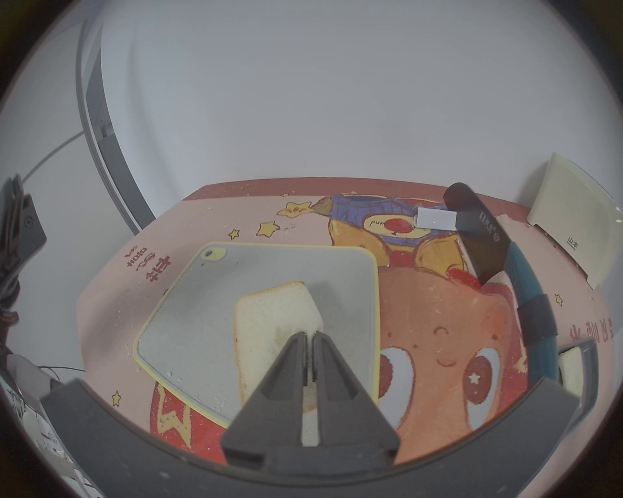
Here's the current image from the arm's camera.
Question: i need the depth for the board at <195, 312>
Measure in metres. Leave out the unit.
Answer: 0.16

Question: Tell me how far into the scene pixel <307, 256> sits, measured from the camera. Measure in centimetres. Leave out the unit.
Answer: 20

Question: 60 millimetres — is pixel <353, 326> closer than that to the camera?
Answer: no

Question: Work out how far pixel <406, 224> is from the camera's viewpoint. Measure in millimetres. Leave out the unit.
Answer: 225

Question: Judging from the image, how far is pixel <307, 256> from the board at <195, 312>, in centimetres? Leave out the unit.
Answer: 15

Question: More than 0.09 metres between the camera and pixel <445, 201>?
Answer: yes

